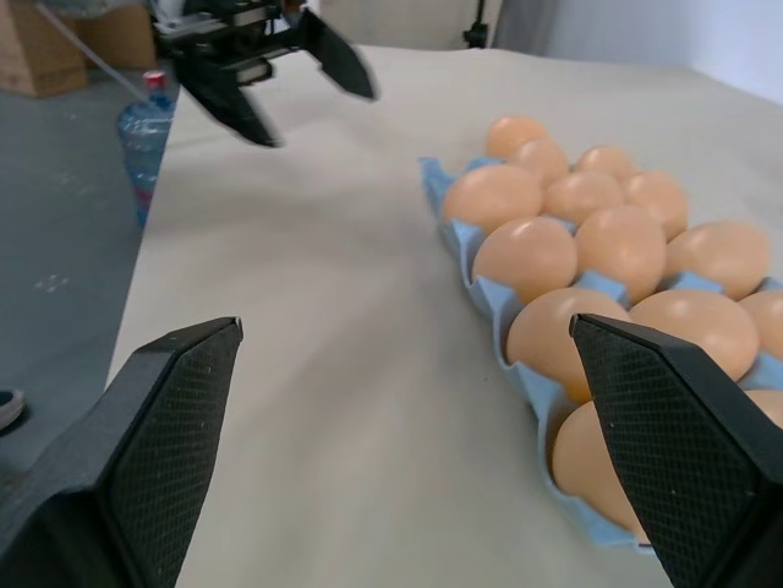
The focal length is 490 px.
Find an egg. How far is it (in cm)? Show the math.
Pixel: (620, 241)
Edge pixels: (582, 224), (662, 271)
Size in the image = sqrt((662 - 582)^2 + (271 - 224)^2) = 93 px
Real size ≈ 4.2 cm
Distance = focal length * real size / size in the image = 490 * 4.2 / 93 = 22.1 cm
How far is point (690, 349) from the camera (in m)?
0.076
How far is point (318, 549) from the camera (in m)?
0.144
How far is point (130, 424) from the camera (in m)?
0.061
